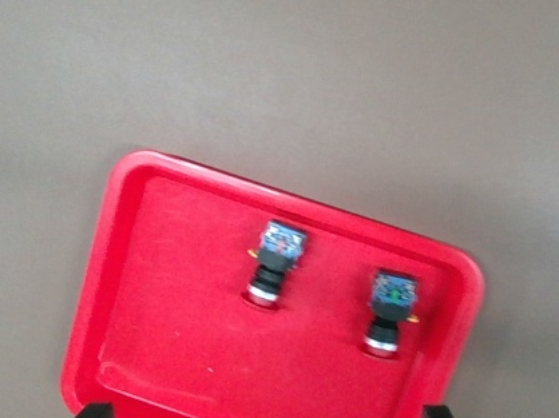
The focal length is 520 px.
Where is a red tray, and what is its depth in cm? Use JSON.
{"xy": [272, 395], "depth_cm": 49.6}
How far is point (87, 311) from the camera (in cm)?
46.3
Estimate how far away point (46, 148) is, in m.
0.467
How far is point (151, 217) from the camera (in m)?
0.471
